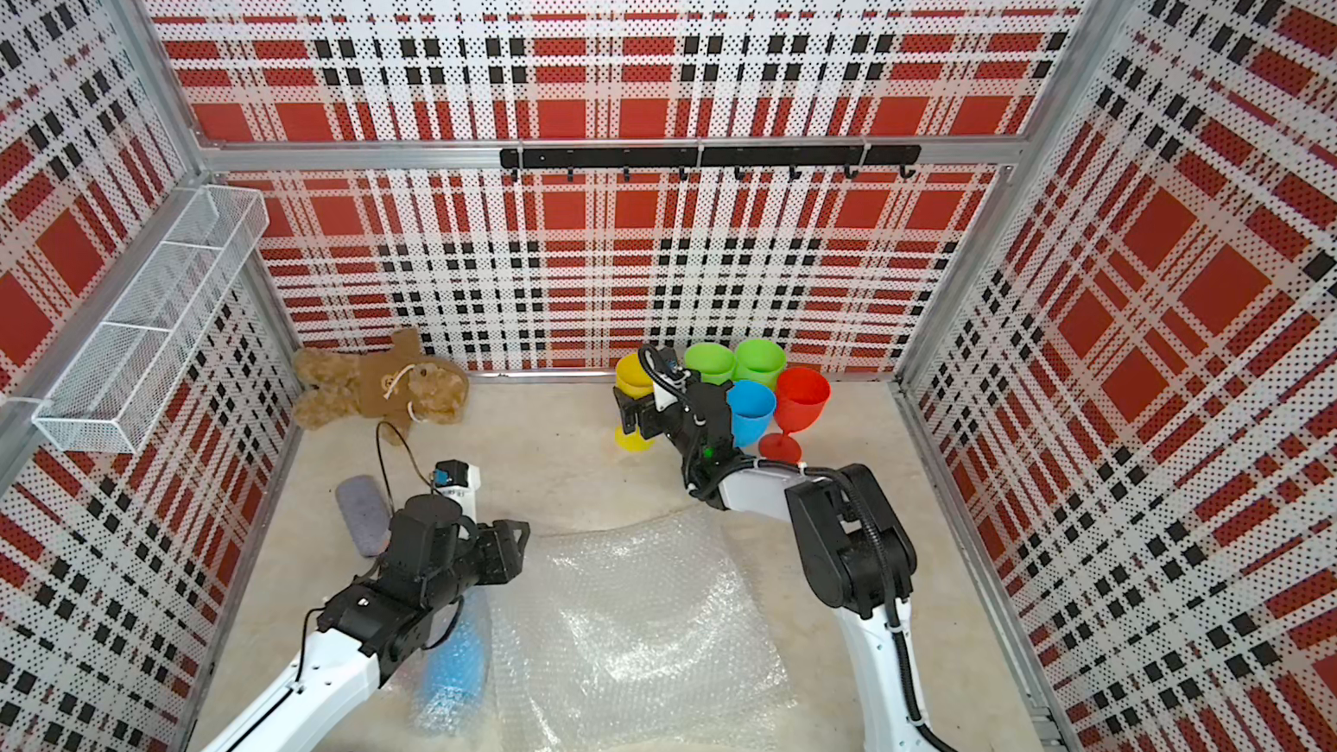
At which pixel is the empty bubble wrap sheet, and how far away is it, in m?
(648, 635), 0.869 m
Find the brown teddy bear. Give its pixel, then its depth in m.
(398, 387), 1.114 m
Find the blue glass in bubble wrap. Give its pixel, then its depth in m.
(453, 676), 0.787 m
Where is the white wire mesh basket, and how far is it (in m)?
(98, 397), 0.697 m
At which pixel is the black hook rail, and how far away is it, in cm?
(738, 157), 90.0 cm
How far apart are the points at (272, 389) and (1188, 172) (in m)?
1.339
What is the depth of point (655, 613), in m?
0.900
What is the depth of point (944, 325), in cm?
113.1
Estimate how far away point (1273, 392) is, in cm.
60.9
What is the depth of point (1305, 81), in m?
0.582
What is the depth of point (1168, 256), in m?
0.719
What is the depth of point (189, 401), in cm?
91.9
